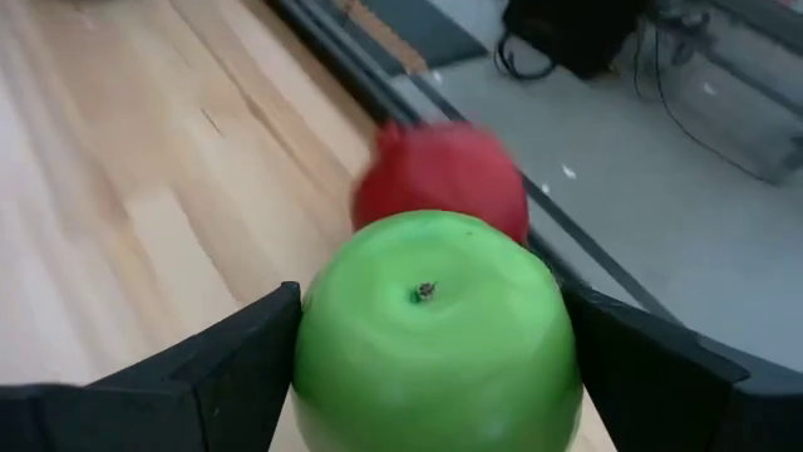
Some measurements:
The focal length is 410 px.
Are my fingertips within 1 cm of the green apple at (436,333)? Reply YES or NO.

NO

